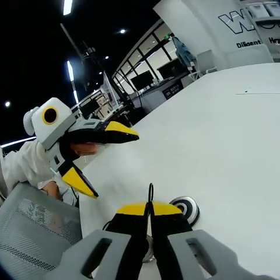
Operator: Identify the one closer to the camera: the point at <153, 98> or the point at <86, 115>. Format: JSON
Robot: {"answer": "point at <153, 98>"}
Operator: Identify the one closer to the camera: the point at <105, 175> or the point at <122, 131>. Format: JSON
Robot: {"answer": "point at <122, 131>"}
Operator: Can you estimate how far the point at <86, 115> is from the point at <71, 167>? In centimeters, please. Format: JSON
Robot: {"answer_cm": 384.8}
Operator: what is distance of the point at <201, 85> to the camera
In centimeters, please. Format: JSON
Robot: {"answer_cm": 58.3}
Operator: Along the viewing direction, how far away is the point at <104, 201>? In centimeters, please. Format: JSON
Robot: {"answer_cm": 24.4}
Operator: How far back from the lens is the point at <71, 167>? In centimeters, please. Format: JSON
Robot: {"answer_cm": 14.3}
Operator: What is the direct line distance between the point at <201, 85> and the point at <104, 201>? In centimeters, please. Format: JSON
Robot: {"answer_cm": 70.6}
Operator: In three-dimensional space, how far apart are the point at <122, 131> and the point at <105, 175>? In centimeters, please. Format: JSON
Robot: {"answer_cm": 23.2}
